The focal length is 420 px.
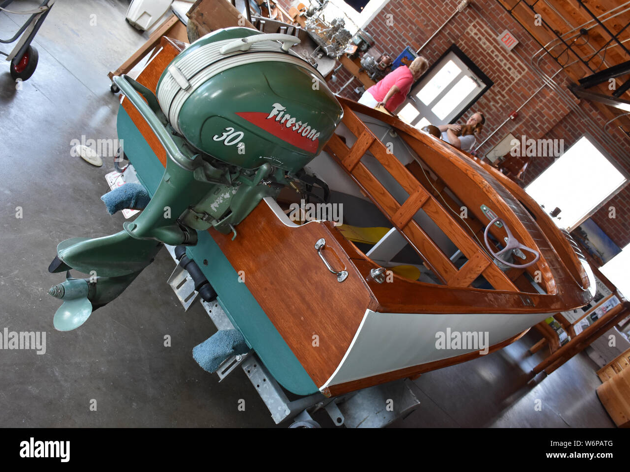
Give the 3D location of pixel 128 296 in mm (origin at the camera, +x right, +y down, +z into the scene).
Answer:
(-923, 299, 2085)

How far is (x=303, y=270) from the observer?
4.71ft

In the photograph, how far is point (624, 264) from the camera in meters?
4.28

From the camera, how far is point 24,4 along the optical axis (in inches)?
136

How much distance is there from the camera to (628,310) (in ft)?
12.7

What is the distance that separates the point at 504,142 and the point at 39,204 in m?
6.25

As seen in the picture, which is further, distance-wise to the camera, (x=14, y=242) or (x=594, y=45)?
(x=594, y=45)

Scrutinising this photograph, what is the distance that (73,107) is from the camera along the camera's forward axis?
295cm

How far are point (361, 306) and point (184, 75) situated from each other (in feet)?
2.96

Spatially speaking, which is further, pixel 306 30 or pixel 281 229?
pixel 306 30

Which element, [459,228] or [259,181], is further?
[459,228]

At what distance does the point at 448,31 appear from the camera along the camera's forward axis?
621 centimetres

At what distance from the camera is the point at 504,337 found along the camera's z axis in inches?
101

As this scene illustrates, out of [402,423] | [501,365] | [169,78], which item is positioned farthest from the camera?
[501,365]

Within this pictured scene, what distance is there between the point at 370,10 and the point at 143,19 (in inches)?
133

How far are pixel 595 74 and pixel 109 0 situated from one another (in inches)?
240

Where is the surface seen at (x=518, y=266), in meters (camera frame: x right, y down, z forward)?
(1.06, 0.16, 2.20)

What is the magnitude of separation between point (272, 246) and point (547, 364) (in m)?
3.58

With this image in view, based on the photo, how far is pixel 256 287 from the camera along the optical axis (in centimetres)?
158

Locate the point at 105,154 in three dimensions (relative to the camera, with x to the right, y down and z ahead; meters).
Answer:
(-1.39, -0.54, 2.80)

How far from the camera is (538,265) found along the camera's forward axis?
2477mm

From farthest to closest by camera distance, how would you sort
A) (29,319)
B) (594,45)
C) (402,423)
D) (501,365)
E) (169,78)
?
1. (594,45)
2. (501,365)
3. (402,423)
4. (29,319)
5. (169,78)

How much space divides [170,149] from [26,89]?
2076 mm
